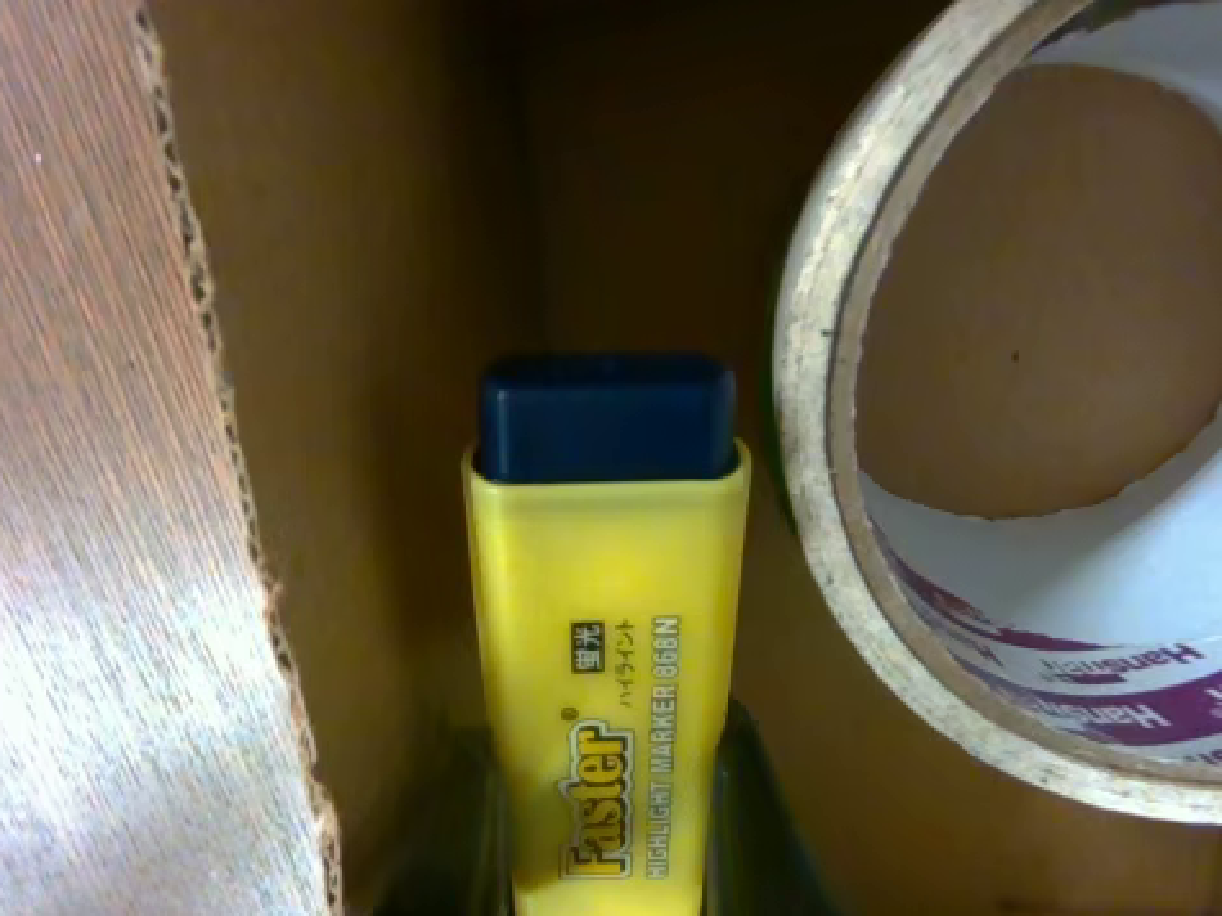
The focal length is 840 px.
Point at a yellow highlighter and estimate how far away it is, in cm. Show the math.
Pixel: (605, 464)
Opposite edges: (479, 640), (731, 640)
Size in pixels = 731 - 479 = 252 px
Actual size: about 2.3 cm
Distance from the camera = focal length * actual size / size in pixels = 840 * 2.3 / 252 = 7.7 cm
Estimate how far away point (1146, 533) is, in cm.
13.3
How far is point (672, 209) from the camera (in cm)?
14.6
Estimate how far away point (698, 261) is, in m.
0.149
